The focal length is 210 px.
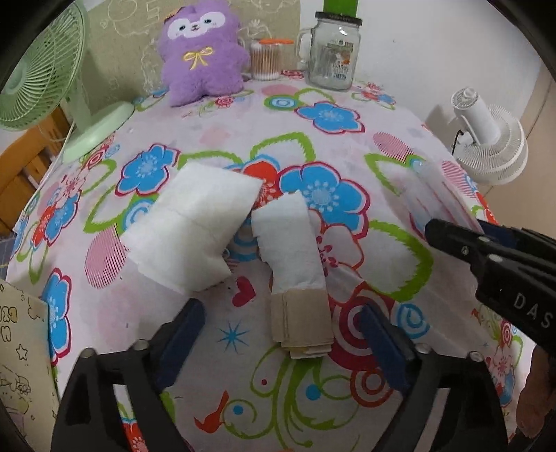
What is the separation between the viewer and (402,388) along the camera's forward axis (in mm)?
55

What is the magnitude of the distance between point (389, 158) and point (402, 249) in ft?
0.35

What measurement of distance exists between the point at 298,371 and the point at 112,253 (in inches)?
6.17

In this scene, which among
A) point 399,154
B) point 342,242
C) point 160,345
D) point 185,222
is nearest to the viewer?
point 160,345

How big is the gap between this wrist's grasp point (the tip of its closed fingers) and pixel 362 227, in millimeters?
76

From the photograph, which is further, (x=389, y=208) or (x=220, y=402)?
(x=389, y=208)

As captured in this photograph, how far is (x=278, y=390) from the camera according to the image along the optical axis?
3.69 inches

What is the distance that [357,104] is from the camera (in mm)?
250

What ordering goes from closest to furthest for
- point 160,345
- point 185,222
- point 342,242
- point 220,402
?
point 160,345
point 220,402
point 185,222
point 342,242

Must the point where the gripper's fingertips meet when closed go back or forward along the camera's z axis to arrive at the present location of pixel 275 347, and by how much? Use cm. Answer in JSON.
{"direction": "back", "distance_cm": 2.5}

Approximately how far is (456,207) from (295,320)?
12.4 cm

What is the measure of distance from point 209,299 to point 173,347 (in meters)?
0.05

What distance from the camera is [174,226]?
0.11 meters

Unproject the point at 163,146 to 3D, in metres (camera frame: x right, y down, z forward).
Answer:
(-0.129, -0.106, 0.193)

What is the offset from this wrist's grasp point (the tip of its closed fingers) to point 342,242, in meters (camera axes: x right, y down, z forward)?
(0.041, -0.035, 0.007)

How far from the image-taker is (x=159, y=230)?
0.375 feet

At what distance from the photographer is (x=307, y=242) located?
0.12 meters

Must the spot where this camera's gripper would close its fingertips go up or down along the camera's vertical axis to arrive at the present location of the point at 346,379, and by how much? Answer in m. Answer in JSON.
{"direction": "down", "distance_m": 0.040}

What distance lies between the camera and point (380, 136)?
8.14 inches

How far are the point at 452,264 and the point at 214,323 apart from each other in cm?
17.9

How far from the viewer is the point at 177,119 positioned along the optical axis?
22.5 cm

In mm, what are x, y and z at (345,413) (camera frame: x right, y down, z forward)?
(36, 94, 86)

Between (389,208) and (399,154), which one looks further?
(399,154)

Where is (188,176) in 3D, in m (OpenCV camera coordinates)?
(-0.067, -0.049, 0.140)

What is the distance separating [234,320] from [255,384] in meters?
0.04

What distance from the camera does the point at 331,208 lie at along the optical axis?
0.15 meters

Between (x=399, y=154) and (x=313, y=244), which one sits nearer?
(x=313, y=244)
